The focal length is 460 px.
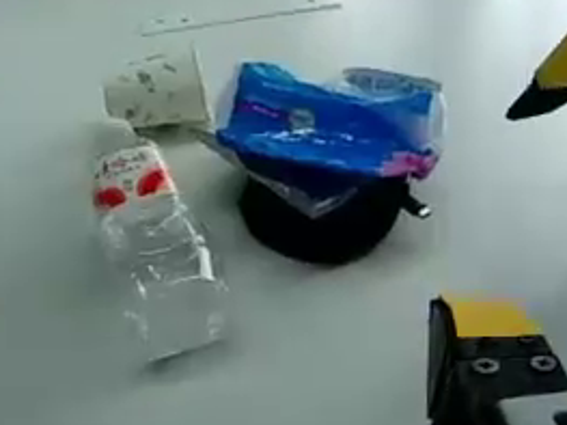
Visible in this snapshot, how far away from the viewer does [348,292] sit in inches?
10.15

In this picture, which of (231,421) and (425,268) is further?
(425,268)

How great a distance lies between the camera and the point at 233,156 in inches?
10.62

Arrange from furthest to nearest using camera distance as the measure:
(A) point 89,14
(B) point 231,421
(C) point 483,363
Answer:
(A) point 89,14 > (B) point 231,421 > (C) point 483,363

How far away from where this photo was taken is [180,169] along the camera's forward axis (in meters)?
0.34

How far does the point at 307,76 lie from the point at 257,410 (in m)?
0.34

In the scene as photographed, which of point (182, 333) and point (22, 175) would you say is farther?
point (22, 175)

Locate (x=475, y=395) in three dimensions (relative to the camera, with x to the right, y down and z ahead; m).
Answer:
(0.038, 0.037, 0.079)

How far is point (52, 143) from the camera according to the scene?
35.5 cm

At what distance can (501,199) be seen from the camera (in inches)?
12.29

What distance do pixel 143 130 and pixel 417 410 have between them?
0.30 meters

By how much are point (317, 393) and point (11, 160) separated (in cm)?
30.3

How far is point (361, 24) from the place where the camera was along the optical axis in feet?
1.83

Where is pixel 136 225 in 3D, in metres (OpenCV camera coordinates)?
(-0.073, 0.008, 0.222)

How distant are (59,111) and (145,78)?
0.12 metres

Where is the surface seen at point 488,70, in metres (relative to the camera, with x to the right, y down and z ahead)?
(0.239, -0.146, 0.465)

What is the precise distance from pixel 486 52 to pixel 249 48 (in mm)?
295

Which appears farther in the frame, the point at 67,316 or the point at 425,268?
the point at 425,268

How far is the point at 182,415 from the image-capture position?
0.20 metres

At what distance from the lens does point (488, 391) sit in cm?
8.0

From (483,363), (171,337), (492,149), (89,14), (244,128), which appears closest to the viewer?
(483,363)

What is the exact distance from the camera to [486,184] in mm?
324

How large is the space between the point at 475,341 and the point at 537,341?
0.66 inches
